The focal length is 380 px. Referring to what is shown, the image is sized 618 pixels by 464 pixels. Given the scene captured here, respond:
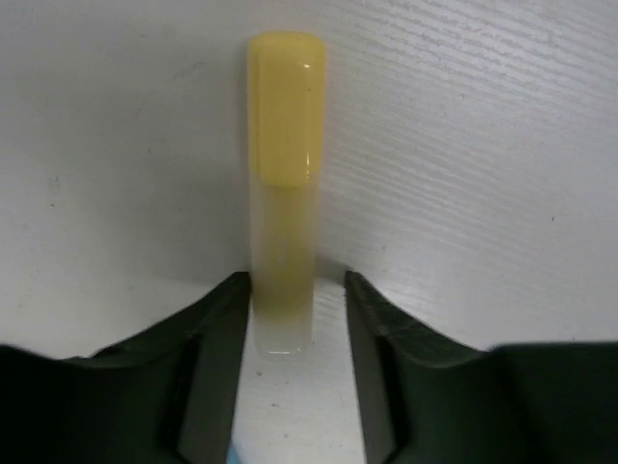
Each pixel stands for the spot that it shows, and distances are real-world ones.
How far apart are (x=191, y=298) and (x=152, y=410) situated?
0.314ft

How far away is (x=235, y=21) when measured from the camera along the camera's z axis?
116mm

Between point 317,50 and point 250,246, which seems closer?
point 317,50

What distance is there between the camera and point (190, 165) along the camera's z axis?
133 mm

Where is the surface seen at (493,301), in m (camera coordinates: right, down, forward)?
(0.075, 0.026, 0.154)

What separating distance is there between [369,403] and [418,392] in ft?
0.156

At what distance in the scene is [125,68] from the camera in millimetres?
121

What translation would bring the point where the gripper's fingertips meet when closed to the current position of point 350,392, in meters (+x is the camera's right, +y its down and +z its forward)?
(0.023, 0.055, 0.024)

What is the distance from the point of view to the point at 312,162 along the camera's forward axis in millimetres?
127

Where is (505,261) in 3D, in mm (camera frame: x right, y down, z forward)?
(76, 9, 147)

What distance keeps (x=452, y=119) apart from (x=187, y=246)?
0.349ft

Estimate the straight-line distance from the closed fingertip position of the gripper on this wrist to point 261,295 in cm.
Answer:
1.5

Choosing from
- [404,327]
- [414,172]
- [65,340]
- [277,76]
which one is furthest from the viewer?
[65,340]

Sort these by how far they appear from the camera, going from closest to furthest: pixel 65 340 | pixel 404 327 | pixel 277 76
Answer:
1. pixel 404 327
2. pixel 277 76
3. pixel 65 340

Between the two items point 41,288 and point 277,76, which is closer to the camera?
point 277,76

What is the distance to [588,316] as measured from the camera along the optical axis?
0.515ft

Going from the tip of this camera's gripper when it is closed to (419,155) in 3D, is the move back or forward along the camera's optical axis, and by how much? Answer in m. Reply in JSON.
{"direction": "back", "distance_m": 0.018}

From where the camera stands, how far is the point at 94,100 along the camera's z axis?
12.5 cm

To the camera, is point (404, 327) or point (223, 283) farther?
point (223, 283)

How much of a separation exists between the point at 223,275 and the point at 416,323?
0.084 meters

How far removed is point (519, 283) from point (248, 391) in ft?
0.413

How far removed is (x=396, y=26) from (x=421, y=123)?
31mm

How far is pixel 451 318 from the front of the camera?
15.8 cm

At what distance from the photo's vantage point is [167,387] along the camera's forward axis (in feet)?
0.220

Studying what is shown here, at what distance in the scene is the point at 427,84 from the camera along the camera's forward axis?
0.123 m

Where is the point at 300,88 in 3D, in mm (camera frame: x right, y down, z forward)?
(-3, -45, 113)

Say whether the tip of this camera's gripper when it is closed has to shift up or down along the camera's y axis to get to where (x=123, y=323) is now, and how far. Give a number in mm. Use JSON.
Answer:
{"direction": "down", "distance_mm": 20}
